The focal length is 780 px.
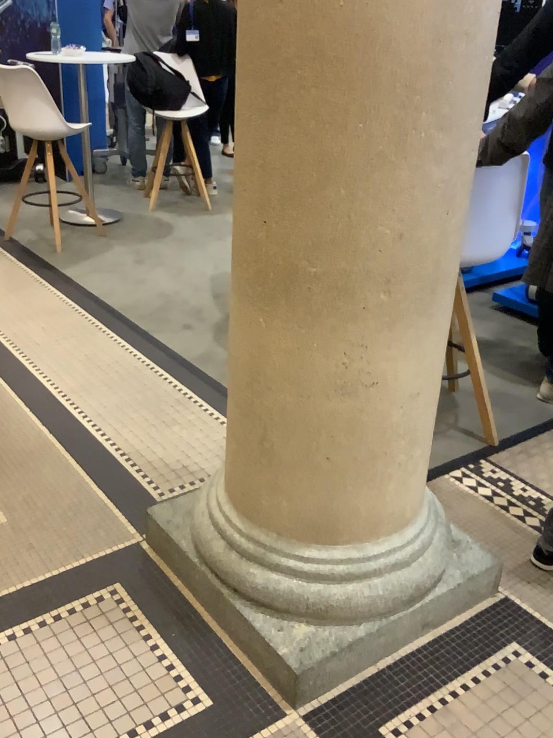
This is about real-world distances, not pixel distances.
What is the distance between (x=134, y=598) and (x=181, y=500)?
31cm

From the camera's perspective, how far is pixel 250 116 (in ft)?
5.17

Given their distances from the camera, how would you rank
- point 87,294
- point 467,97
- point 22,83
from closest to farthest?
point 467,97 → point 87,294 → point 22,83

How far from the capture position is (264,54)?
58.9 inches

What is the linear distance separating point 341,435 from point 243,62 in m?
0.83

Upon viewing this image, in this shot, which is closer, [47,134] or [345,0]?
[345,0]

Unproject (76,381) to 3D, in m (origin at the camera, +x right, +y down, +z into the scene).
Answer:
(-0.83, 0.05, 3.20)

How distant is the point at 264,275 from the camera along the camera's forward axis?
168cm

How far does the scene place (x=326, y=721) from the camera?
1.76m

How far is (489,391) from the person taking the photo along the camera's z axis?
332 centimetres

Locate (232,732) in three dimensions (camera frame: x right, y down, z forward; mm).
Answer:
(-97, 796, 1723)

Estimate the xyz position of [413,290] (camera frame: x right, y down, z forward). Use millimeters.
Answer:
(292, -168, 1657)

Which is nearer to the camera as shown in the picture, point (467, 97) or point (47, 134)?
point (467, 97)

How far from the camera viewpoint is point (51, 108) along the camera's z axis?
4.52 meters

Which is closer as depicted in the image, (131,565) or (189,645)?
(189,645)

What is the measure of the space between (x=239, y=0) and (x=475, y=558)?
153 centimetres

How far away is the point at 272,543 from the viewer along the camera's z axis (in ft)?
6.32

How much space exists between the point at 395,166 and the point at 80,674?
4.46 ft

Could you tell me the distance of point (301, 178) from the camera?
154 cm

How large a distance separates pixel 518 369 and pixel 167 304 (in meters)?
1.77

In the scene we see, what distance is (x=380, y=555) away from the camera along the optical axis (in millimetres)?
1937

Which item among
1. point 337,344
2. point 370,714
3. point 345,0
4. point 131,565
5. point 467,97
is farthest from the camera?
point 131,565

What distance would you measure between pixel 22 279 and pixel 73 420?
1.73 meters
